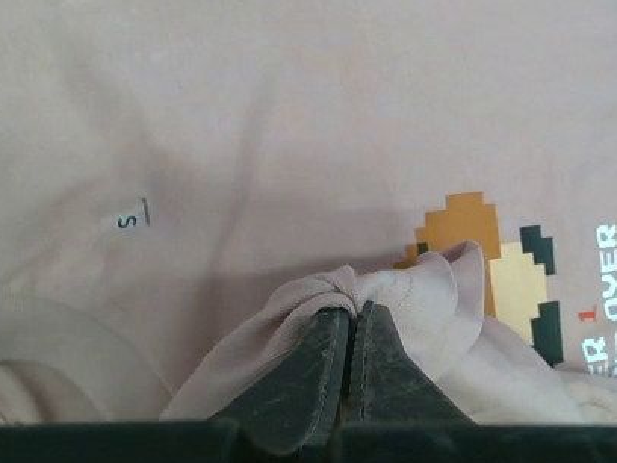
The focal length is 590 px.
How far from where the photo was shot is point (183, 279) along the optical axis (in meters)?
0.239

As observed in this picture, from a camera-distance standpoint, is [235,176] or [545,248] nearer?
[235,176]

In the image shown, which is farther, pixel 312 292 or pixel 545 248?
pixel 545 248

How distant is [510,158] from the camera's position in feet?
0.956

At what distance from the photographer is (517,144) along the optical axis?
0.293m

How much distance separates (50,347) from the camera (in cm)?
22.3

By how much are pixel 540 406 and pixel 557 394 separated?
0.042ft

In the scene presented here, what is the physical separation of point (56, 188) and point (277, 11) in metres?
0.113

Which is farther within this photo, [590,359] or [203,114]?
[590,359]

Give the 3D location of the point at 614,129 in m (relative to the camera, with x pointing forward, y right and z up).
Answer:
(0.316, 0.172, 0.058)

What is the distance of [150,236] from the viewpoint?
23.5 cm

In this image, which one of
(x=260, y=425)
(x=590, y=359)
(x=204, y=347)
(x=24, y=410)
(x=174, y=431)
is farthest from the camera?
(x=590, y=359)

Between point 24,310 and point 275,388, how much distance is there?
162 mm

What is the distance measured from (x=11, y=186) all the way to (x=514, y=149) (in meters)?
0.222

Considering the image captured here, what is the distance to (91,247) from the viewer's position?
0.750 ft

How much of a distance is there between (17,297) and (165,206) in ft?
0.197

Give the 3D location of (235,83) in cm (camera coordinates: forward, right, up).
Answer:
(24.7, -2.9, 6.0)

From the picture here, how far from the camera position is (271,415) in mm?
79

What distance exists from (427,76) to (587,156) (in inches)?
4.19

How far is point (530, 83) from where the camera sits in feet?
0.971

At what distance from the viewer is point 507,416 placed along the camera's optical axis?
0.715ft

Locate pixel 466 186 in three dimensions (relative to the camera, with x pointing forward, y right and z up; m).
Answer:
(0.283, 0.077, 0.022)

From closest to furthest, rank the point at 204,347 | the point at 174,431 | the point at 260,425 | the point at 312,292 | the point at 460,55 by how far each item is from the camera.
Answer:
the point at 174,431
the point at 260,425
the point at 312,292
the point at 204,347
the point at 460,55
